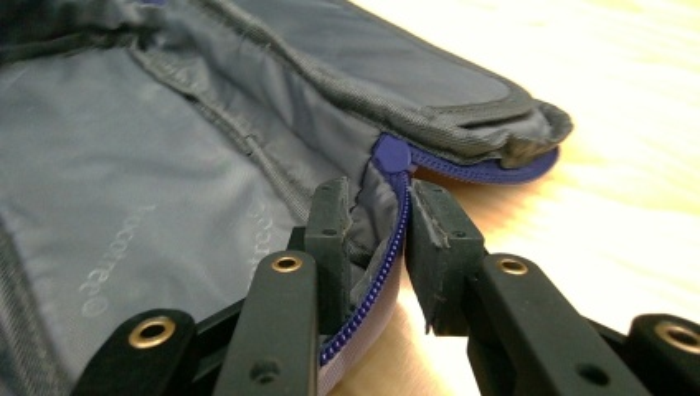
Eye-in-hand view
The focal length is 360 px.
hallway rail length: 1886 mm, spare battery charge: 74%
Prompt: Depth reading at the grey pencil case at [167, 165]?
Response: 14.2 cm

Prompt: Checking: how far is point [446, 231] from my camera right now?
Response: 7.2 cm

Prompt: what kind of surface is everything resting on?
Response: a light wooden surface

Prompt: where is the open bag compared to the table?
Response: the open bag is lying on top of the table.

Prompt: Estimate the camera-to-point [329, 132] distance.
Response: 12.4 cm

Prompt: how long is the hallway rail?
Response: 1886 mm

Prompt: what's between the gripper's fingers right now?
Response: the edge of an open bag with its zipper

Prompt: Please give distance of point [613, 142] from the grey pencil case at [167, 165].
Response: 19.8 cm

